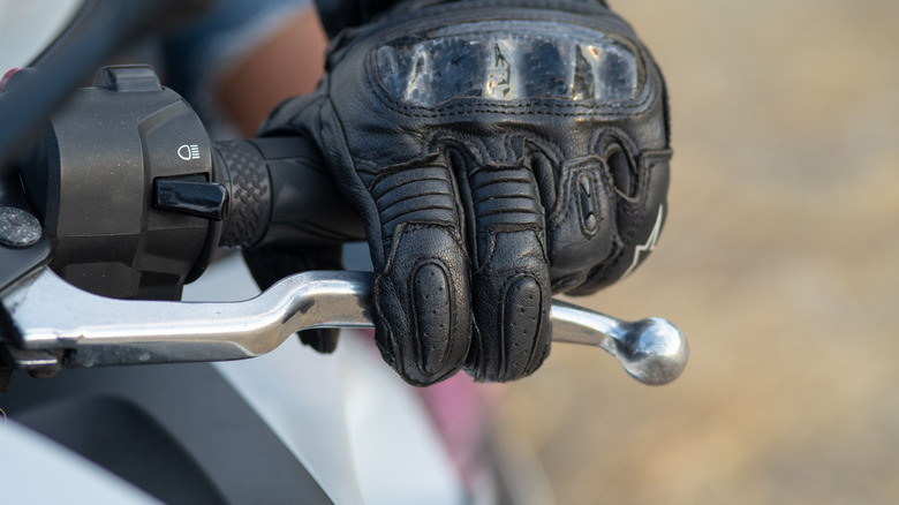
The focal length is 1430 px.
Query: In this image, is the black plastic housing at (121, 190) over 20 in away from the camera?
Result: no
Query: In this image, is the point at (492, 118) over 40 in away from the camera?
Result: no
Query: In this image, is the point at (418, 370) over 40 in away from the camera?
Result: no
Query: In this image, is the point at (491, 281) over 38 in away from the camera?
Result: no
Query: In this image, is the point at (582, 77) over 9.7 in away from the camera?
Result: yes
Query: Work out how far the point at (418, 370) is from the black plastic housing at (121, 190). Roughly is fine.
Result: 11 cm
